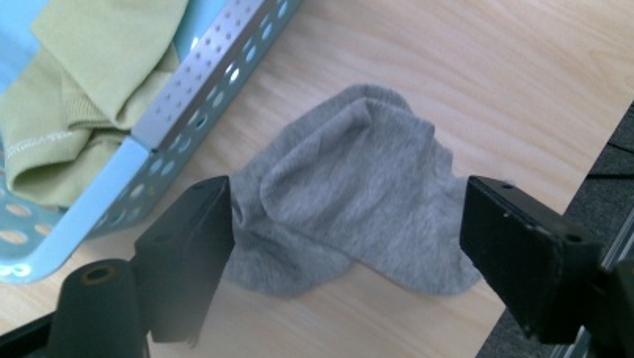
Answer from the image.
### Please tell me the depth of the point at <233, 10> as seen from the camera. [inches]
5

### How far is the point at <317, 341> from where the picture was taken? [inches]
8

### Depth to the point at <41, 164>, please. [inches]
6

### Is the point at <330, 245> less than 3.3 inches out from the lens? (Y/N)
N

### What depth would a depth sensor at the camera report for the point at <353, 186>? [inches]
7

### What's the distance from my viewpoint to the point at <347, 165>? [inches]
7

